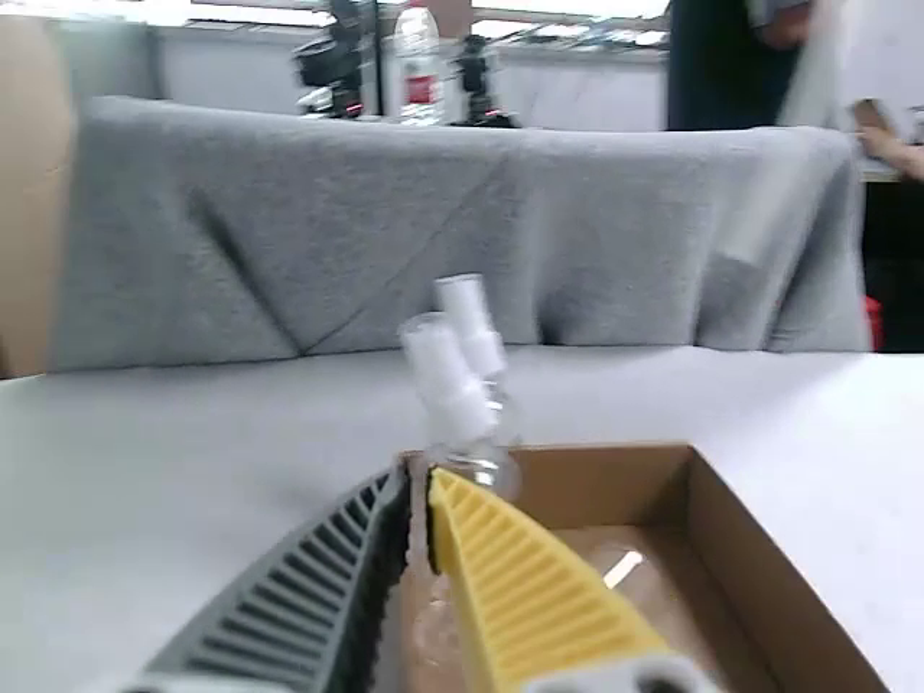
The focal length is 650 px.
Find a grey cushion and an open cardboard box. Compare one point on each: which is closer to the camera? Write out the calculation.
Grey cushion: pixel (435, 217), depth ≈ 35.9 cm
Open cardboard box: pixel (737, 555), depth ≈ 29.9 cm
Compare the depths: 29.9 < 35.9
Closer: open cardboard box
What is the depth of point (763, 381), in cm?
48.9
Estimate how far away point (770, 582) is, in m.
0.275
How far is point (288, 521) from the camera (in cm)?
34.4
